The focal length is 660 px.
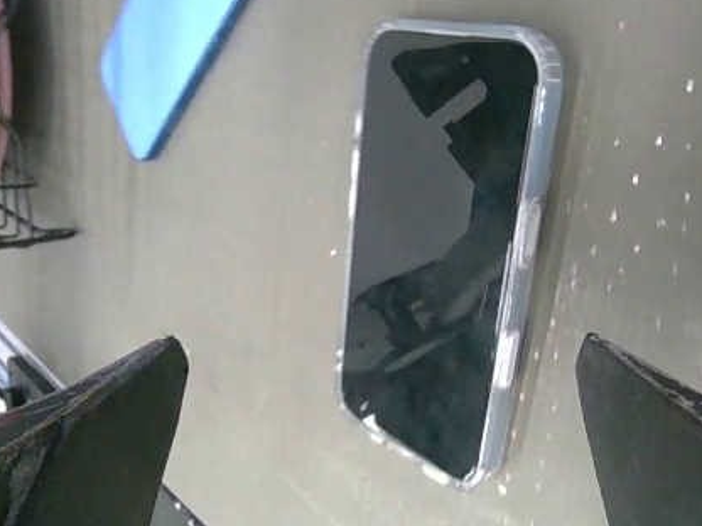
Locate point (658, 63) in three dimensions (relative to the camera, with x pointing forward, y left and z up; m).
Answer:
(0.165, -0.080, 0.052)

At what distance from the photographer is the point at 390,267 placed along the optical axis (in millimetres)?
233

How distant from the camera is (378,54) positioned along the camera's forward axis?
0.222 metres

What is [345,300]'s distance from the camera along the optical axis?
25.6 cm

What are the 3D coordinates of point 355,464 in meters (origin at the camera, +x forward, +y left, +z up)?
(0.279, -0.002, -0.085)

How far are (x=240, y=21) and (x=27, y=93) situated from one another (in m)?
0.278

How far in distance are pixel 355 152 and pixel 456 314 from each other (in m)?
0.069

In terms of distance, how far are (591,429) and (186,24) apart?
265mm

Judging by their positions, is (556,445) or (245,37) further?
(245,37)

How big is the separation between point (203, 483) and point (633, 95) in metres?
0.316

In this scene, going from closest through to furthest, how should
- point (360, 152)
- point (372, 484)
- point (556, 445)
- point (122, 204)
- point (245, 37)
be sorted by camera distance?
point (556, 445) < point (360, 152) < point (372, 484) < point (245, 37) < point (122, 204)

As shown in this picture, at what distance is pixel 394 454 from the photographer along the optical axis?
0.261 m

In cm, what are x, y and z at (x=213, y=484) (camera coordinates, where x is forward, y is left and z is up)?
(37.5, 7.7, -12.4)

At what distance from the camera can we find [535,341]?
0.204 metres

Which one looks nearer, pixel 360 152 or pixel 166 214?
pixel 360 152

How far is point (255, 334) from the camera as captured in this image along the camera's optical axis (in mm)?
321

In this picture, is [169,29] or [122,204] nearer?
[169,29]

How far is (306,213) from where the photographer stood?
0.280 m

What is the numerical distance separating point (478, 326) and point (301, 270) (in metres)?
0.102

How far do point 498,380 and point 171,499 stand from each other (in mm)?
283

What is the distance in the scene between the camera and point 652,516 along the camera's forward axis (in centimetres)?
10.6

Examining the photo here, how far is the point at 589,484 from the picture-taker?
19.7cm

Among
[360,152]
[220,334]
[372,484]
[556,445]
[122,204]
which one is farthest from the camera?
[122,204]
